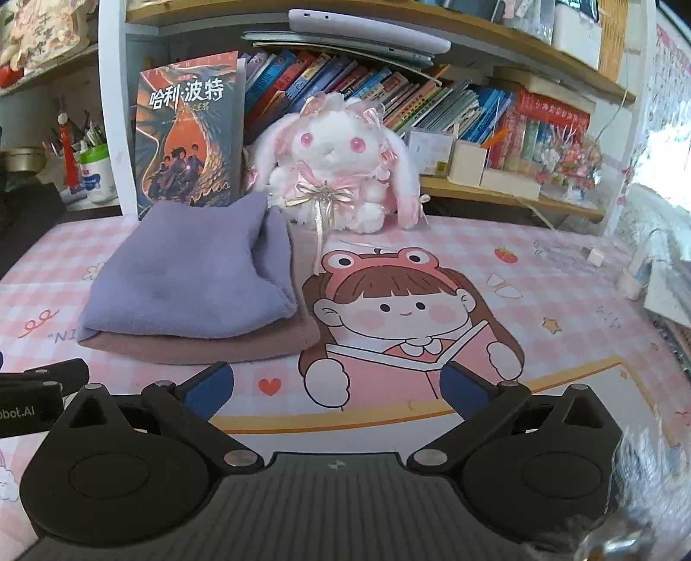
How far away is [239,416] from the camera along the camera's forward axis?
0.669 feet

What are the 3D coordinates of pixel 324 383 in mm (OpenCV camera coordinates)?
(-7, 71, 232)

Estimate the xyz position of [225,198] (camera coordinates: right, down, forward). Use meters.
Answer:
(-0.138, -0.113, 0.382)

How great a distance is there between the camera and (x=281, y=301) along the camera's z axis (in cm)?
20.8

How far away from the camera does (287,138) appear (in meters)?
0.362

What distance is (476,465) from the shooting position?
51 millimetres

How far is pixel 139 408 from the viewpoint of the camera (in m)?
0.073

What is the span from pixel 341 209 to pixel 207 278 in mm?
205

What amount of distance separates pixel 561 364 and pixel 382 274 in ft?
0.702

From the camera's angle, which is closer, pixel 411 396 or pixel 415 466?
pixel 415 466

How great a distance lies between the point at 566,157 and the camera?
46.6 centimetres

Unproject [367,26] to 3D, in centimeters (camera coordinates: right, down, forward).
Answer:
(4.1, -31.8, 29.6)

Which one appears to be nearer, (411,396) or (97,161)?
(411,396)

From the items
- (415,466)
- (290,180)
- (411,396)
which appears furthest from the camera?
(290,180)

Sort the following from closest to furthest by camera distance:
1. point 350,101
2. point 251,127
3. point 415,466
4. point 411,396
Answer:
1. point 415,466
2. point 411,396
3. point 350,101
4. point 251,127

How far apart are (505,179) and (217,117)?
1.542 ft

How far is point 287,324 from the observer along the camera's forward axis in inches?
8.95

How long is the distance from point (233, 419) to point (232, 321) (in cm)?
6.9

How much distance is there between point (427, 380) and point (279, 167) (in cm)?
30.9

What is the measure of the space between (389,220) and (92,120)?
67.3 centimetres

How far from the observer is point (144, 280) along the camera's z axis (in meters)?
0.226

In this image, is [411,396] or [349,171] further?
[349,171]

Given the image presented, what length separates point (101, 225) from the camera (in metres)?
0.413
